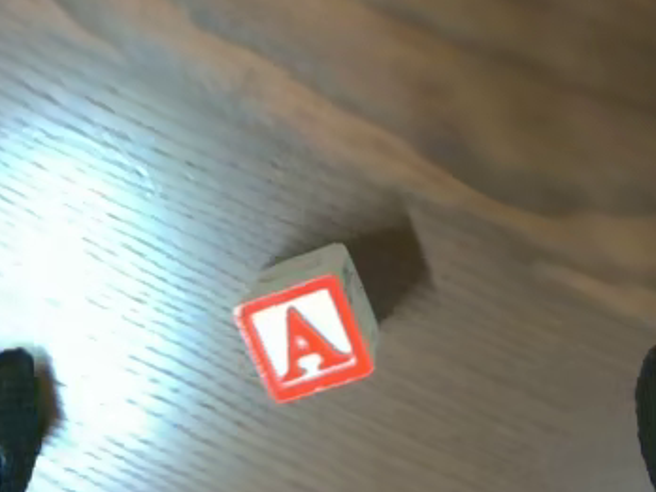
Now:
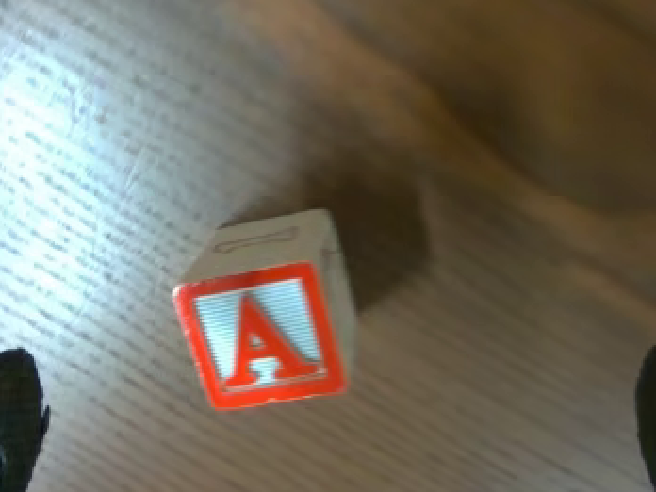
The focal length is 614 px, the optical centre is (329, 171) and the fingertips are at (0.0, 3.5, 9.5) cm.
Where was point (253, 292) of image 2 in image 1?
[294, 304]
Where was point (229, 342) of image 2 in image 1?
[280, 346]
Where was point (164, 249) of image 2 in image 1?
[222, 292]
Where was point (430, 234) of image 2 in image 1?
[424, 251]
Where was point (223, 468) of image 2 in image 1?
[289, 472]
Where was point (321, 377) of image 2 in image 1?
[353, 365]
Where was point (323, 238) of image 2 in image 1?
[342, 261]
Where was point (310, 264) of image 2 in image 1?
[334, 278]
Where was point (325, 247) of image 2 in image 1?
[345, 268]
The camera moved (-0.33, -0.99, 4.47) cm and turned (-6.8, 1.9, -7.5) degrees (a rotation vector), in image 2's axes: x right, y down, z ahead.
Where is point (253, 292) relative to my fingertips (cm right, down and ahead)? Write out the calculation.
Same point in image 1: (294, 304)
Lens distortion: small
Corrected for the turn = (294, 304) rotated by (6.8, -1.9, 7.5) degrees = (262, 223)
Shift in y = 223 - 292 = -69 px
Pixels from centre = 223 - 171 = 52 px
Depth = (focal length × move down - pixels from centre × move ahead) / shift = (614 × (-0.99) - 52 × 4.47) / (-69) = (-607.86 - 232.44) / (-69) = -840.3 / (-69) = 12.2 cm
Right of the camera = (x - centre x) × depth / focal length = (253 - 329) × 12.2 / 614 = -1.5 cm
Down from the camera = (y - centre y) × depth / focal length = (292 - 171) × 12.2 / 614 = 2.4 cm
Offset = (right, down, depth) - fingertips = (-1.5, 2.4, 12.2) - (0.0, 3.5, 9.5) = (-1.5, -1.1, 2.7) cm
If I closed now, would that point be between the fingertips? no
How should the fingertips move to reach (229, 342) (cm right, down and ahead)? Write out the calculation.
Same point in image 1: (280, 346)
Lens distortion: small
Corrected for the turn = (280, 346) rotated by (6.8, -1.9, 7.5) degrees = (244, 261)
Shift in y = 261 - 342 = -81 px
Pixels from centre = 261 - 171 = 90 px
Depth = (focal length × move down - pixels from centre × move ahead) / shift = (614 × (-0.99) - 90 × 4.47) / (-81) = (-607.86 - 402.3) / (-81) = -1010.16 / (-81) = 12.5 cm
Right of the camera = (x - centre x) × depth / focal length = (229 - 329) × 12.5 / 614 = -2.0 cm
Down from the camera = (y - centre y) × depth / focal length = (342 - 171) × 12.5 / 614 = 3.5 cm
Offset = (right, down, depth) - fingertips = (-2.0, 3.5, 12.5) - (0.0, 3.5, 9.5) = (-2.0, 0.0, 3.0) cm
If I closed now, would that point be between the fingertips? no
